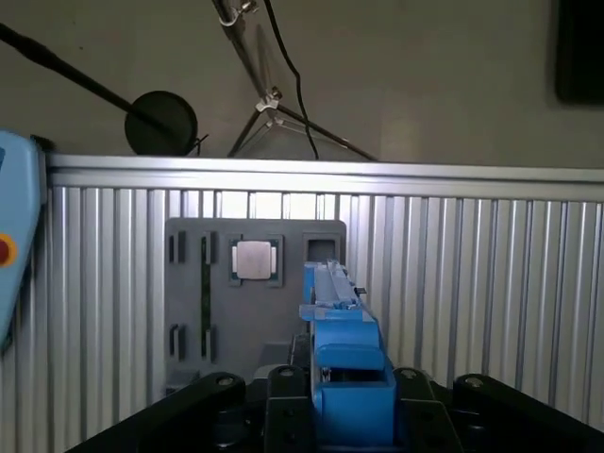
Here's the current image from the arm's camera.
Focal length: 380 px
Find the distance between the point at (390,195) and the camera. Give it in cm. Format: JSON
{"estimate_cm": 43.3}

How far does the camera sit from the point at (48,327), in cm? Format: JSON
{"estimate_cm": 43.5}

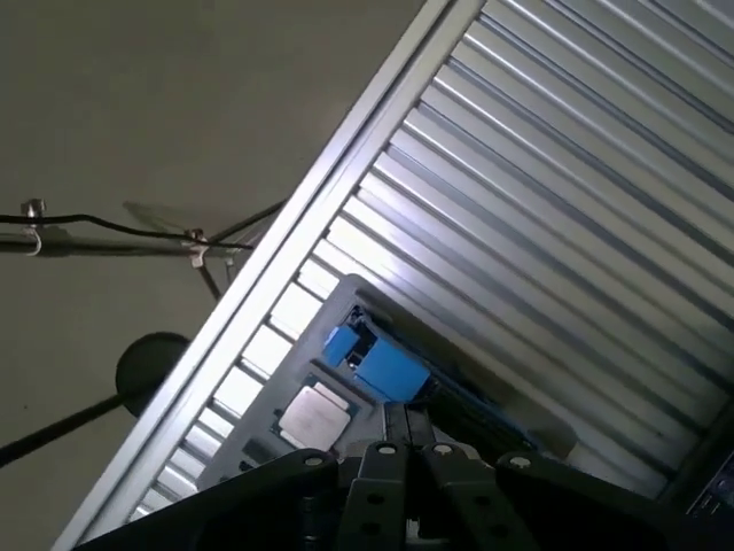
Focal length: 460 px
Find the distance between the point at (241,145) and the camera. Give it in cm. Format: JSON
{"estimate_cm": 114.3}

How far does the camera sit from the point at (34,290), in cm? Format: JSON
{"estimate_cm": 115.5}

